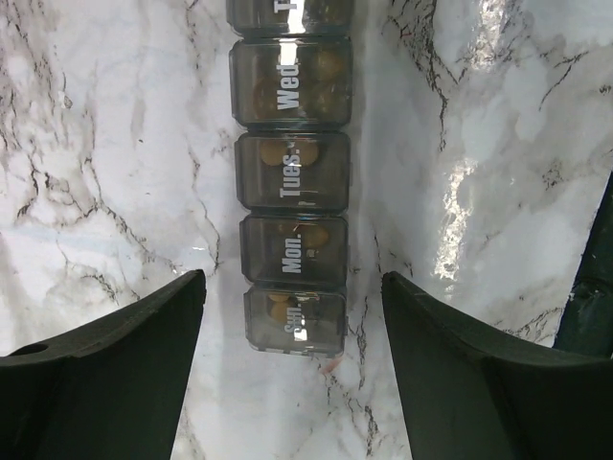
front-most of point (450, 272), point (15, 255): point (450, 272)
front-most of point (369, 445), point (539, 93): point (539, 93)
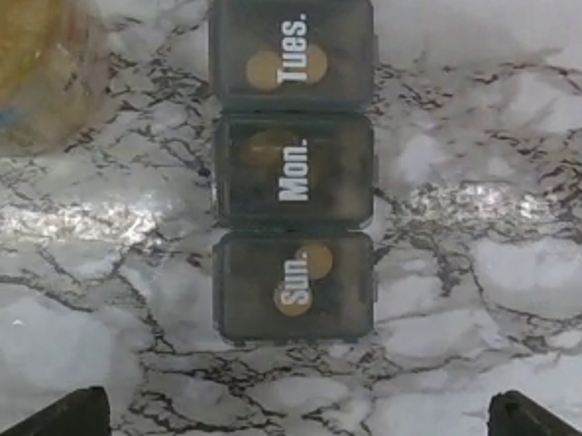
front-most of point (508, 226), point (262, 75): point (262, 75)
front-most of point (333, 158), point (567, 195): point (333, 158)
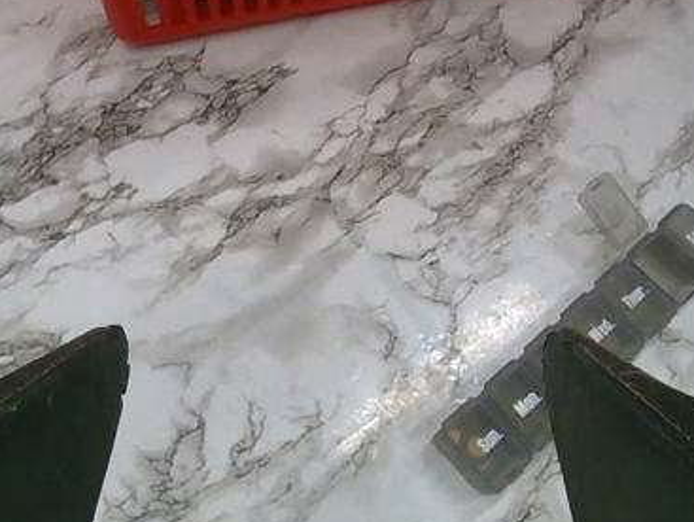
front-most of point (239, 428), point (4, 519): point (4, 519)
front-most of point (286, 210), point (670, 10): point (286, 210)
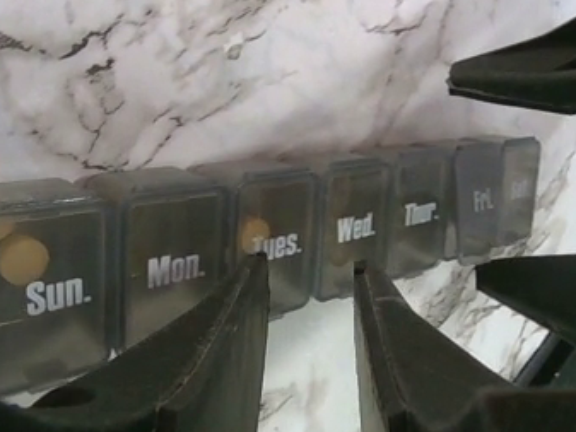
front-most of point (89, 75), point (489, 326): point (89, 75)
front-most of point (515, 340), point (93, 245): point (93, 245)
